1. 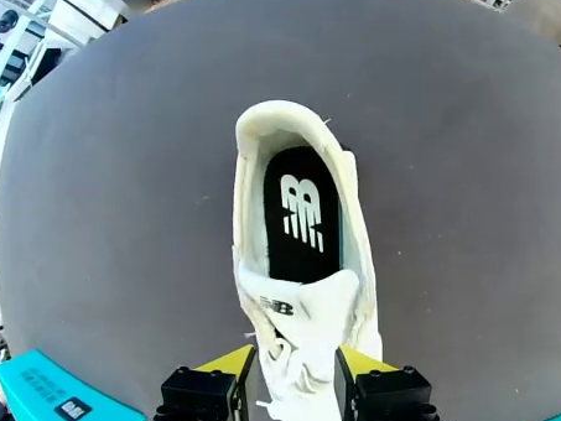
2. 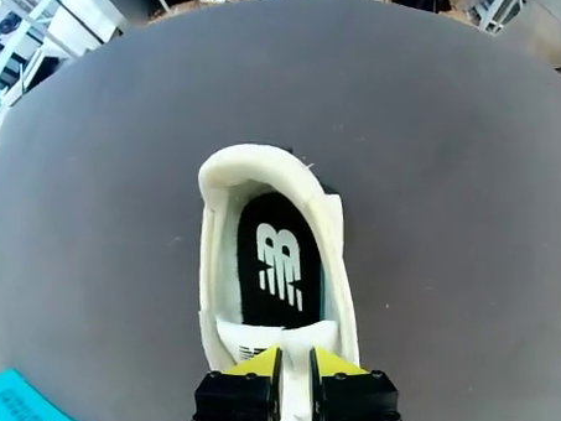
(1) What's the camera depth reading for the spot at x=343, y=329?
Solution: 114 millimetres
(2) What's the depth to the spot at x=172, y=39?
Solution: 291 millimetres
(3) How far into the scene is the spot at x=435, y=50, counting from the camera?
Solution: 234 millimetres
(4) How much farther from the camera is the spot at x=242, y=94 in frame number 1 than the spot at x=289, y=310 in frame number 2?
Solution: 94 millimetres
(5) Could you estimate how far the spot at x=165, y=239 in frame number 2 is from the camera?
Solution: 232 millimetres
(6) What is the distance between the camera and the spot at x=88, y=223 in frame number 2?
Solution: 253 millimetres
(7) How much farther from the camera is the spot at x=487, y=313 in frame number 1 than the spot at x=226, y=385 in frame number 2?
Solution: 120 millimetres
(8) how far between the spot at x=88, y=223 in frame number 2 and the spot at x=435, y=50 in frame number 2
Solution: 463 millimetres
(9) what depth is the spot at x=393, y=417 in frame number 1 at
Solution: 53 millimetres
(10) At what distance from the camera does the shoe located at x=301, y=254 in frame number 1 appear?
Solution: 197 millimetres
